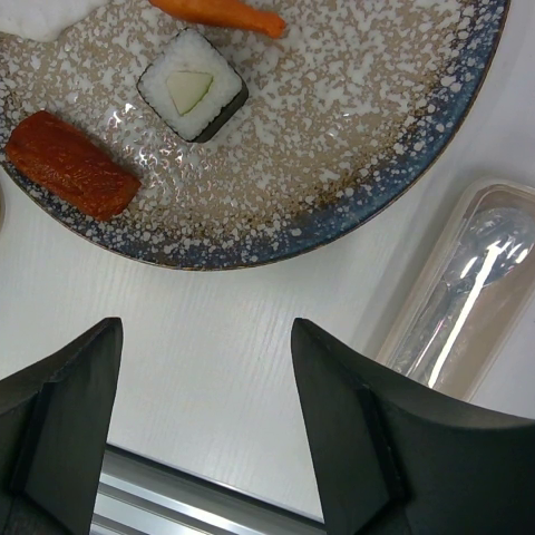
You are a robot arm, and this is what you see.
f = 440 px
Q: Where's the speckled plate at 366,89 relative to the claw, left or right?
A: Right.
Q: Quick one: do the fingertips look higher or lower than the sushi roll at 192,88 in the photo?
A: Lower.
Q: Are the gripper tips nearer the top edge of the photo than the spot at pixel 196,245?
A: No.
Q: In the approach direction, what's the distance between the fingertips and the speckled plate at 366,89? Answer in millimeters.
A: Approximately 124 mm.
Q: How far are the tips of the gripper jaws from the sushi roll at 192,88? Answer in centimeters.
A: Approximately 12.0 cm.
